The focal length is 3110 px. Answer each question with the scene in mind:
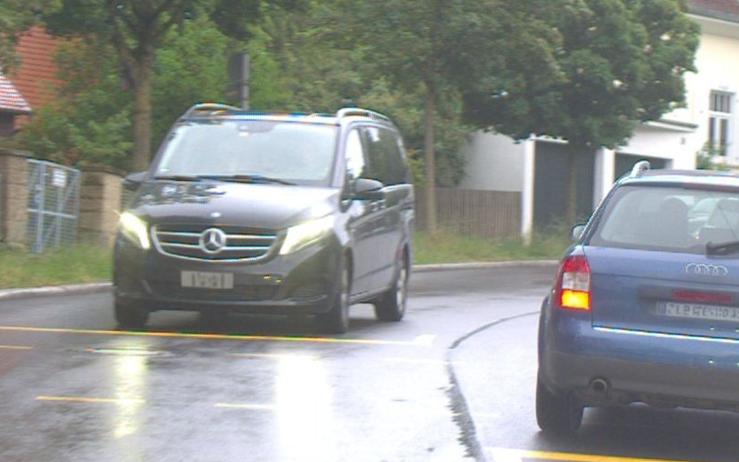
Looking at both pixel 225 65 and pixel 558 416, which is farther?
pixel 225 65

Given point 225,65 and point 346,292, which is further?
point 225,65

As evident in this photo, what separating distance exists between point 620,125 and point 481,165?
8.54 m

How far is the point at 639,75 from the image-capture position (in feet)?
174

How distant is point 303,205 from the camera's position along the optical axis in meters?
25.0

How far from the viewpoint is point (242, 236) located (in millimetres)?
24759

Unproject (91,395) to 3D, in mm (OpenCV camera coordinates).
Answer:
(-1533, 902, 17177)

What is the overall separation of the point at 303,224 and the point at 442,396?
6.83m

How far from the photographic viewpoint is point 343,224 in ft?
82.2

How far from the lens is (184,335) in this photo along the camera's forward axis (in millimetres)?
23211

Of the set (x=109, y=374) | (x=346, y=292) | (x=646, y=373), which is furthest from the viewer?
(x=346, y=292)

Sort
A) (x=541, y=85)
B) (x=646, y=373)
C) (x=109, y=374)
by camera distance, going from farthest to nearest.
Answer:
(x=541, y=85) > (x=109, y=374) > (x=646, y=373)

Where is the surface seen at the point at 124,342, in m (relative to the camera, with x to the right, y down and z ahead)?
(-1.70, 0.77, 21.62)

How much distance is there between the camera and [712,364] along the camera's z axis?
14.9m

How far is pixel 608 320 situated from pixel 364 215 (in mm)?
10200

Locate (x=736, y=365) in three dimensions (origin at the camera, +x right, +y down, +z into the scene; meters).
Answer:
(1.74, 0.63, 14.97)

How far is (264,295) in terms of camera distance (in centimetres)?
2492

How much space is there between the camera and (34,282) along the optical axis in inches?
1223

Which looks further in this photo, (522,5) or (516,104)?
(516,104)

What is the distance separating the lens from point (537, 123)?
175 feet

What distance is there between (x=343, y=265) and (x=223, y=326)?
1.13m

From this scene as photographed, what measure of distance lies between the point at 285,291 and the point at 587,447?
9.26 meters

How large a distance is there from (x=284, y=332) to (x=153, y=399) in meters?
7.47
